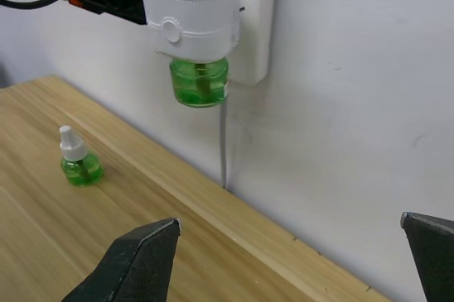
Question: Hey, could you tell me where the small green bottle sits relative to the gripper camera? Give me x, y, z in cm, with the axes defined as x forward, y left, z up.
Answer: [42.3, 24.5, 3.1]

